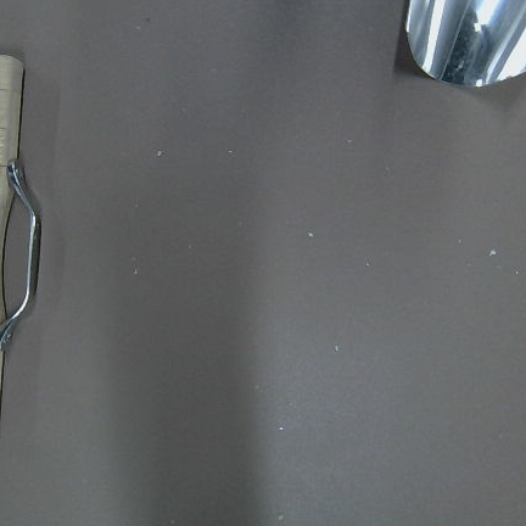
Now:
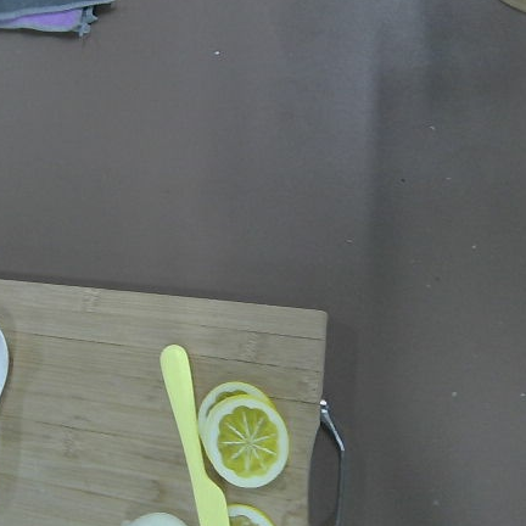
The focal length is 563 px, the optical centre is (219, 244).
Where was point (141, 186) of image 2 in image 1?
out of view
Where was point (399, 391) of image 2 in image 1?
[102, 153]
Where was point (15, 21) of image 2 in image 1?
out of view
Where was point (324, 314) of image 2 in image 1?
[13, 60]
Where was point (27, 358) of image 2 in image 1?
out of view
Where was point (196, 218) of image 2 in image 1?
out of view
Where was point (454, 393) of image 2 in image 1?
[160, 153]
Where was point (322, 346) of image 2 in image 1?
[7, 98]
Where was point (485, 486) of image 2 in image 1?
[186, 252]
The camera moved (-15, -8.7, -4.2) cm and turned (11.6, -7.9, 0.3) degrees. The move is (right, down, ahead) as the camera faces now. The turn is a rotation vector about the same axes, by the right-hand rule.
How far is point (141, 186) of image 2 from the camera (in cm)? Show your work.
Match in image 1: out of view, so can't triangulate
Depth ≈ 46.8 cm
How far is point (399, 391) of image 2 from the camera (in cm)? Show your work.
Match in image 1: (102, 153)
Lens distortion: small
Corrected for the turn = (102, 153) rotated by (-11.6, 7.9, -0.3) degrees = (182, 269)
Shift in x = 182 - 399 = -217 px
Pixels from centre = 182 - 219 = -37 px
Depth = (focal length × move right - pixels from centre × move ahead) / shift = (563 × (-15) - (-37) × (-4.2)) / (-217) = (-8445 - 155.4) / (-217) = -8600.4 / (-217) = 39.6 cm
